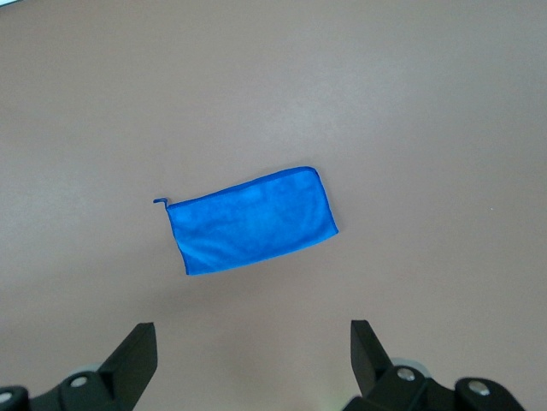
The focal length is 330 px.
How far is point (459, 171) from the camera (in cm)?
60.6
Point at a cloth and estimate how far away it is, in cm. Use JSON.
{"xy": [276, 214], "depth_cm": 62.3}
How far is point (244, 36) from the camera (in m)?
0.586
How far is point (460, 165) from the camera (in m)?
0.605
